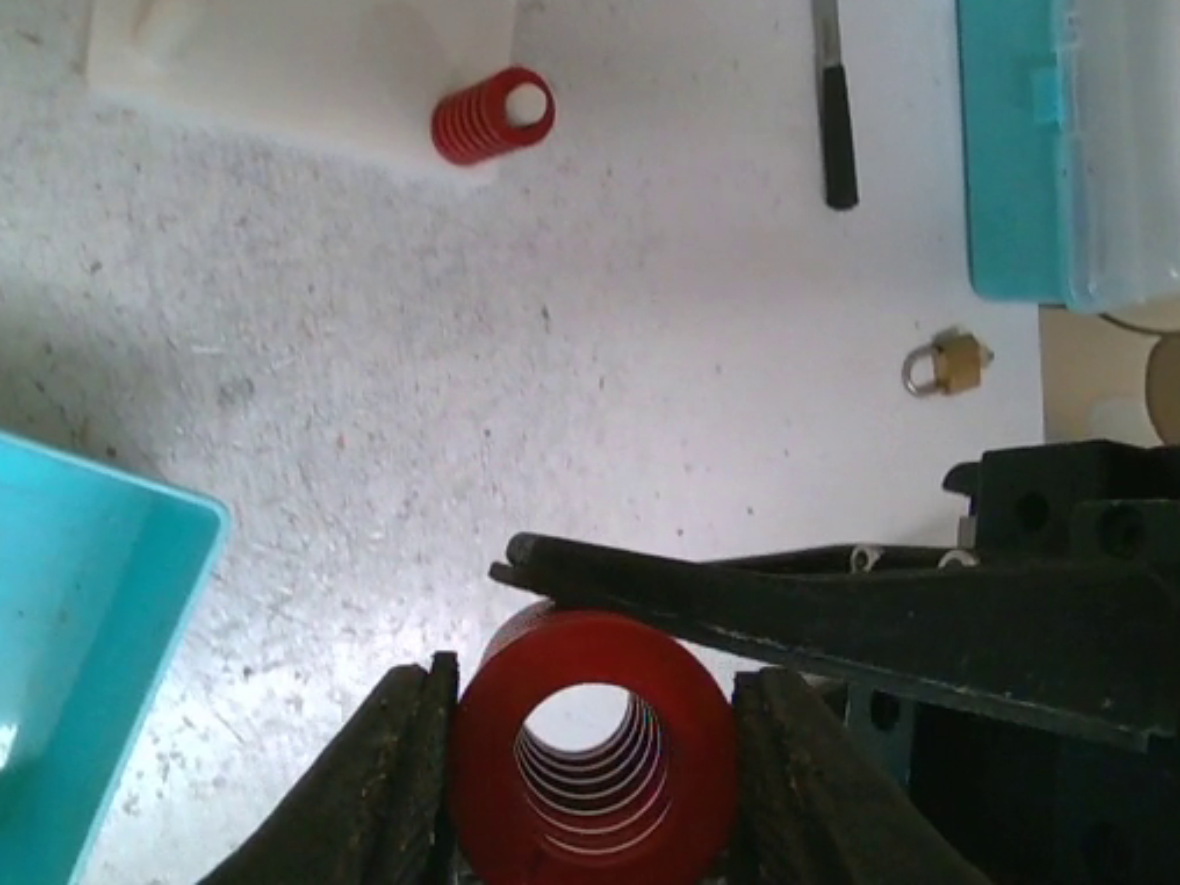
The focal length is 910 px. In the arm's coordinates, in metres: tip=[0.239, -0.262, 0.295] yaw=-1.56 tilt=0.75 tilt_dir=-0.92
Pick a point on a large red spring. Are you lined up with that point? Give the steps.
Large red spring: pixel (591, 839)
Where the gripper would land if lowered straight down: (604, 717)
Offset right in the image ≈ -0.001 m
Offset up in the image ≈ -0.014 m
Image right, in the arm's axes = (cos(yaw), sin(yaw)) = (cos(-1.56), sin(-1.56)) = (0.011, -1.000)
Image up, in the arm's axes = (-sin(yaw), cos(yaw)) = (1.000, 0.011)
Move = offset right · image right + offset up · image up = -0.001 · (0.011, -1.000) + (-0.014) · (1.000, 0.011) = (-0.014, 0.001) m
New position = tip + move = (0.239, -0.262) + (-0.014, 0.001) = (0.225, -0.261) m
Distance to move = √((-0.014)² + 0.001²) = 0.014 m
Lined up (within 0.02 m)? 0.014 < 0.02, so yes
